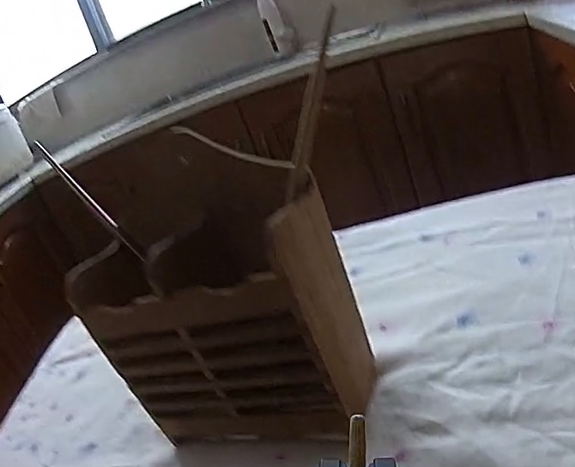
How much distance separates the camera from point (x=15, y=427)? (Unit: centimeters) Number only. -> 44.9
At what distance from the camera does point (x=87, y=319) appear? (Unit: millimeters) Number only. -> 301
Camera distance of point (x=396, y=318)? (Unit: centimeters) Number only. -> 37.2
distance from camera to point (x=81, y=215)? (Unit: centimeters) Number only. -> 152.2
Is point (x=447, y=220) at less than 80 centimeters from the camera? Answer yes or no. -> Yes.
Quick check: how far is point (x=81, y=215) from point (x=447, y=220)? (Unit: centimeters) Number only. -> 130.1
